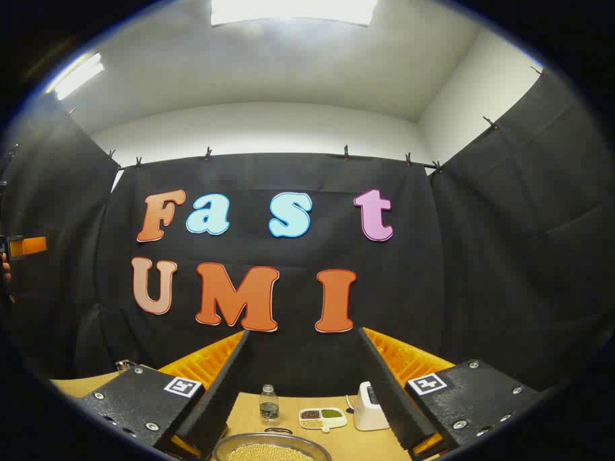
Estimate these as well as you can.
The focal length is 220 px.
**Question:** How far does the camera sit from the small bottle at pixel (268, 402)?
**Answer:** approx. 0.414 m

**Question:** Estimate the camera's range to the point at (432, 246).
**Answer:** approx. 0.936 m

**Question:** camera to the point at (295, 391) longer than camera to the point at (174, 170)? Yes or no?
**Answer:** no

